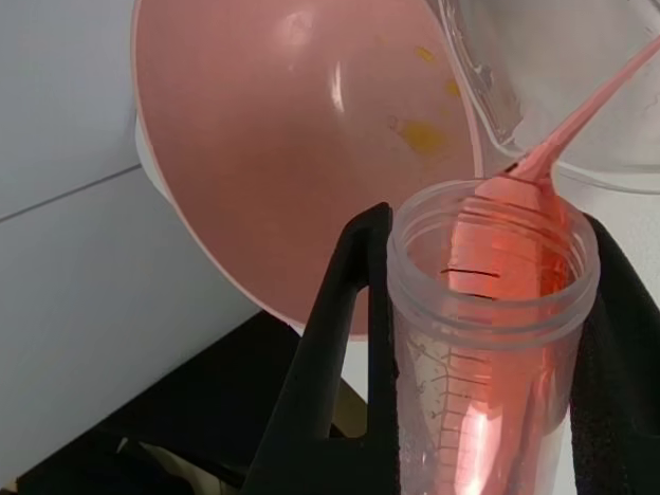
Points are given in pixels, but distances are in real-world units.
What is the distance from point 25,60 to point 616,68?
0.253m

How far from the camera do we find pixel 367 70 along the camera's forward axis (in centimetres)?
27.7

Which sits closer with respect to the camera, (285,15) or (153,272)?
(285,15)

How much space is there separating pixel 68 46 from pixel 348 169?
0.481 ft

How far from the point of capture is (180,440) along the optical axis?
0.838 metres

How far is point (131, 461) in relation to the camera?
0.853 metres

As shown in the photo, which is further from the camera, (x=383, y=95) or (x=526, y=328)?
(x=383, y=95)

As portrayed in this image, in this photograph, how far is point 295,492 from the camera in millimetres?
72

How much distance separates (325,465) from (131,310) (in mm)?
559

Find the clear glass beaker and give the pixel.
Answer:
(551, 13)

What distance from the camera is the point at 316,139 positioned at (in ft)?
0.985

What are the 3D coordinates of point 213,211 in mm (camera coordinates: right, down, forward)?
(-46, -15, 288)

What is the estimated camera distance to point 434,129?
27.3cm

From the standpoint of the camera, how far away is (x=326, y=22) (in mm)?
268

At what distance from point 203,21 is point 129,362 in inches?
19.37

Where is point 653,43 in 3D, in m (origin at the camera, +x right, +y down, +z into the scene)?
(0.101, -0.064, 0.202)

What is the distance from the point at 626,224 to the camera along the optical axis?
0.800 feet
